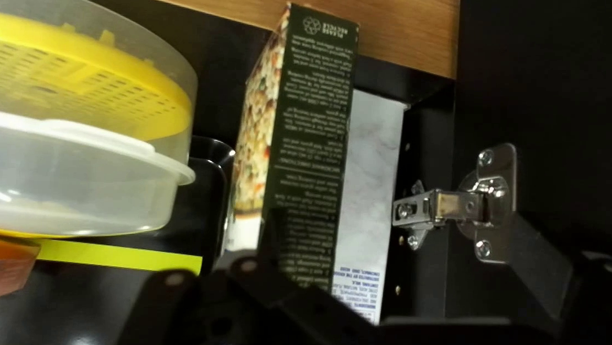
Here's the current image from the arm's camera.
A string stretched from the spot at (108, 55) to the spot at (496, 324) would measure 8 in.
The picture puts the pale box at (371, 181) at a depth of 10 in.
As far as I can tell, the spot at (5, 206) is 7 in from the camera.
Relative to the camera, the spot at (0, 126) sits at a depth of 7 in.
